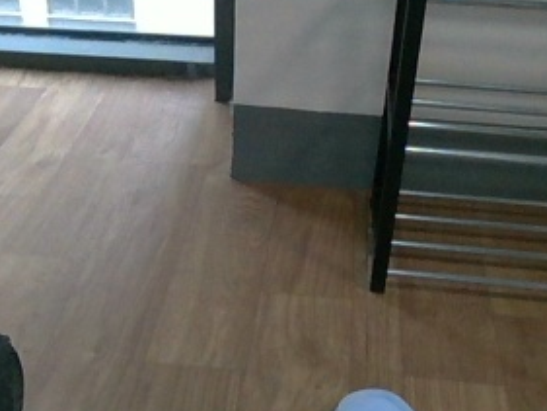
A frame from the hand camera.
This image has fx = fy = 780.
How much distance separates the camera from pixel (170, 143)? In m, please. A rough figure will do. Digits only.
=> 1.19
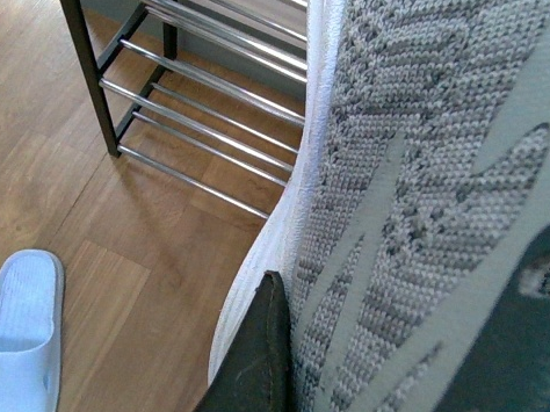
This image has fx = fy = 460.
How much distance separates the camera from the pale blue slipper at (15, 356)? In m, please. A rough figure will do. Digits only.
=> 0.55
